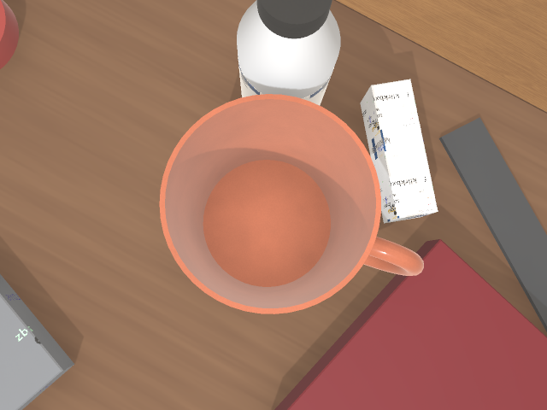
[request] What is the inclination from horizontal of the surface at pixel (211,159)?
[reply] 87°
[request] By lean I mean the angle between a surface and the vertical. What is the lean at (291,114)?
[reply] 1°
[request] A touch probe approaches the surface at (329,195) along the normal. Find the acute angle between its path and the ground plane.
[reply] 6°
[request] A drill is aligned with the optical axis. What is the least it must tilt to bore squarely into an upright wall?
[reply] 83°
